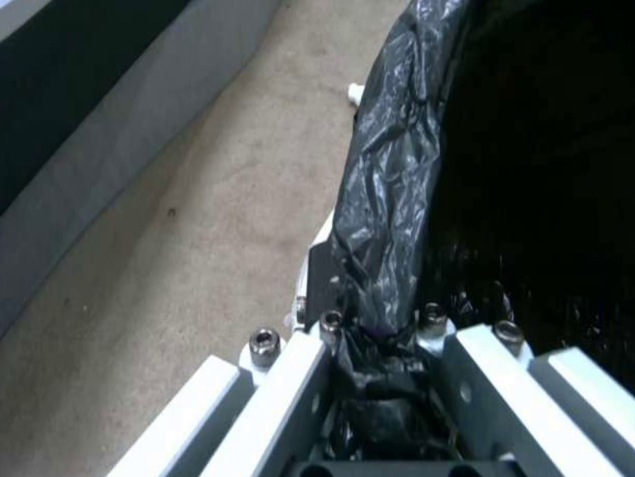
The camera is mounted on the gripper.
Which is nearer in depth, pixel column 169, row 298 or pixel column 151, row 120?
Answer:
Pixel column 169, row 298.
